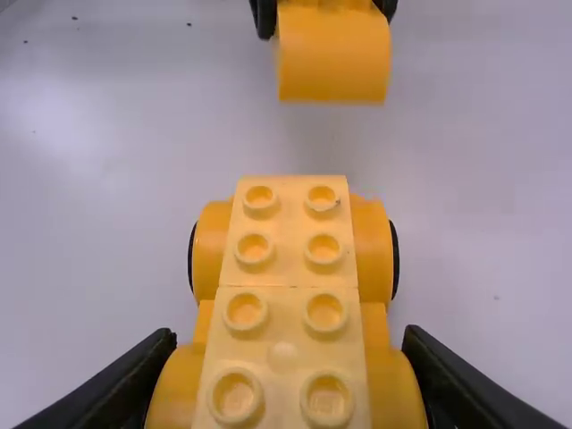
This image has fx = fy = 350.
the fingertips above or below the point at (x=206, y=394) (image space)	above
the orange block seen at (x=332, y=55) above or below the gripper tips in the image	above
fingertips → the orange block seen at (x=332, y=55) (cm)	8.1
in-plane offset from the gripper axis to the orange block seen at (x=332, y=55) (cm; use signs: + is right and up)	(1.2, 7.1)
